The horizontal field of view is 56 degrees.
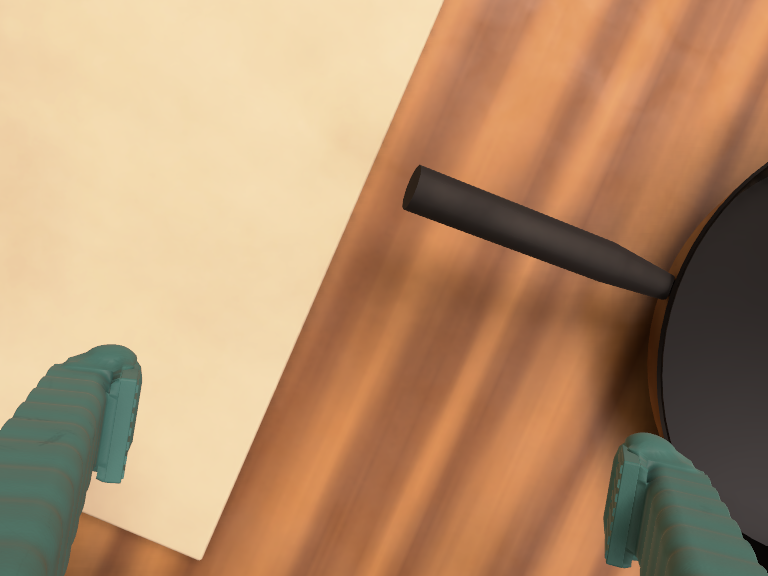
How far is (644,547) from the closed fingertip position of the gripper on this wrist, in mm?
111

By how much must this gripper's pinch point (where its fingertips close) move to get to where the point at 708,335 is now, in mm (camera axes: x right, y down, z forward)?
(185, -38, 104)

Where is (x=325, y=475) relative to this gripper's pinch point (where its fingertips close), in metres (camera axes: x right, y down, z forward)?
(-0.029, 0.041, 0.108)

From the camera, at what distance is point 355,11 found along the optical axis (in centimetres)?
39.1

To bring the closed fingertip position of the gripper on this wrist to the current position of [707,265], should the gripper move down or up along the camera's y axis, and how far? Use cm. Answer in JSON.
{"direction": "up", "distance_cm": 7.7}

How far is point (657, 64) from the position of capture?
399 mm

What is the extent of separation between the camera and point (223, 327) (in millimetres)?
396

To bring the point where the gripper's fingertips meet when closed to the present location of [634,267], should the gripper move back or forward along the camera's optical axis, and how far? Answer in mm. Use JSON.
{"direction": "forward", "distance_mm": 53}

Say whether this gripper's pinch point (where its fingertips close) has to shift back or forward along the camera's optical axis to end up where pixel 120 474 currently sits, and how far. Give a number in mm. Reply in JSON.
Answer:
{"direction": "back", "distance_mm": 41}

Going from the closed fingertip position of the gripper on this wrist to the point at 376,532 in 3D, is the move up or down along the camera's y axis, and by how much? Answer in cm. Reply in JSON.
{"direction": "down", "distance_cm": 7.3}

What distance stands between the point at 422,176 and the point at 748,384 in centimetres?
22.8

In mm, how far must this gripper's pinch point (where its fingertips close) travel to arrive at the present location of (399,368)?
109

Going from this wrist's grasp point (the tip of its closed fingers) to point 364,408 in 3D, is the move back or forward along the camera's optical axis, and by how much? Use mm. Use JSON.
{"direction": "forward", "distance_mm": 107}

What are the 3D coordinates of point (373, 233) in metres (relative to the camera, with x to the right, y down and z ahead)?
(-0.006, -0.030, 0.399)

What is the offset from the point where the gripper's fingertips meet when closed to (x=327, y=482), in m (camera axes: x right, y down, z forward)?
(-0.028, 0.045, 0.108)

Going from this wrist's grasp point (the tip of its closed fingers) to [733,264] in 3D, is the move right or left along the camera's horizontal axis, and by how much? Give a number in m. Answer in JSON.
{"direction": "right", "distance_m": 0.198}

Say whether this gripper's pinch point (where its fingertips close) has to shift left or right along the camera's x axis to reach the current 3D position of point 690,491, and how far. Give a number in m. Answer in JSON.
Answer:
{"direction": "right", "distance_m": 0.106}

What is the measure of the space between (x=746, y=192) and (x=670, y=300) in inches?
3.61

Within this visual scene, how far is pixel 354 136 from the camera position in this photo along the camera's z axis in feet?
1.290
